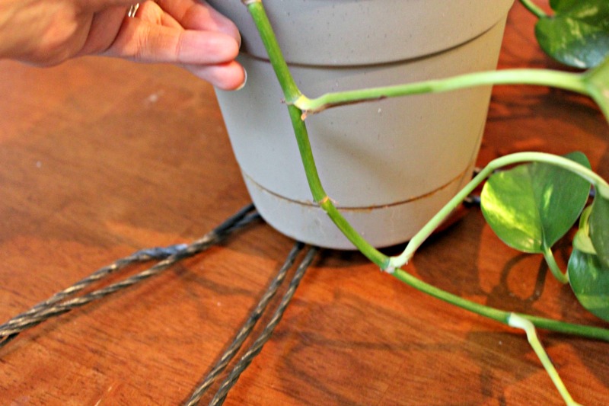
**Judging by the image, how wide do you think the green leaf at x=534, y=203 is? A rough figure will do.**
6 cm

